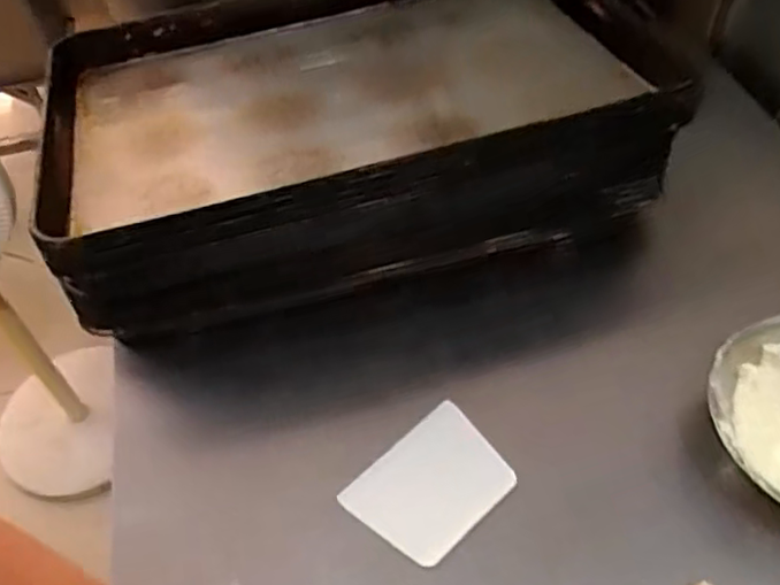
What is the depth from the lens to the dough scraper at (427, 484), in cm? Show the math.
Edges: (379, 537), (486, 439)
True size across the line of sight ~ 12.1 cm
Size in the image = sqrt((486 - 379)**2 + (537 - 439)**2) = 145 px
Focal length ~ 730 px
Distance from the camera = focal length * true size / size in the image = 730 * 12.1 / 145 = 60.9 cm
